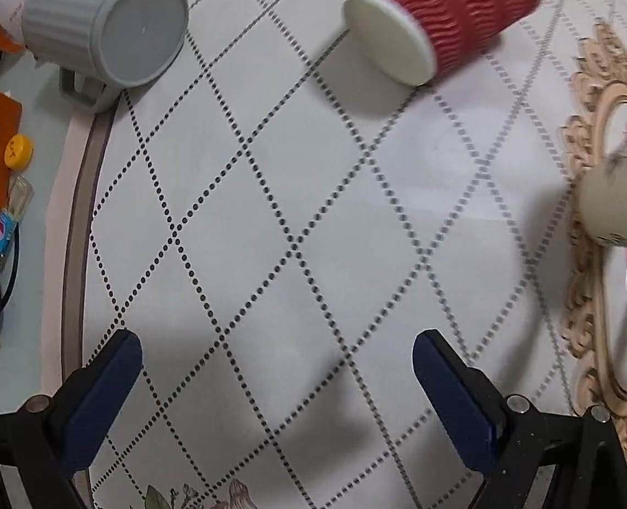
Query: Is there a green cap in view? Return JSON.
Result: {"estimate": false}
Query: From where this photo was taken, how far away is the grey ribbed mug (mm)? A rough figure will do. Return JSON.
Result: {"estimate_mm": 124}
